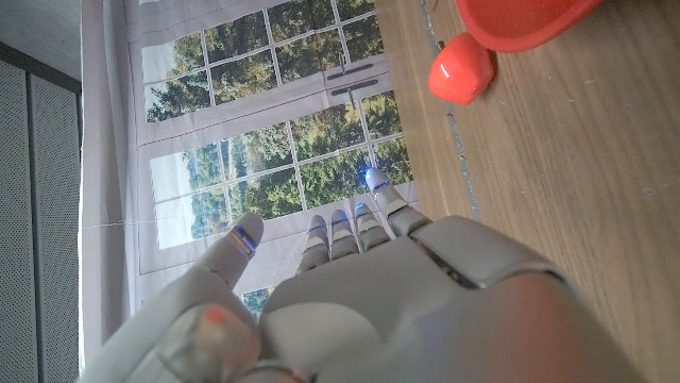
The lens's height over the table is 16.4 centimeters.
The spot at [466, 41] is 2.5 centimeters above the table.
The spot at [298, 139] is 26.6 centimeters above the table.
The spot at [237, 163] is 43.8 centimeters above the table.
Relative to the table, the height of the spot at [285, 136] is 30.0 centimeters.
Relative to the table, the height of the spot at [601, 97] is 0.0 centimeters.
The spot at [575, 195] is 0.0 centimeters above the table.
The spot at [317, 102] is 20.0 centimeters above the table.
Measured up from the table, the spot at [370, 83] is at 5.2 centimeters.
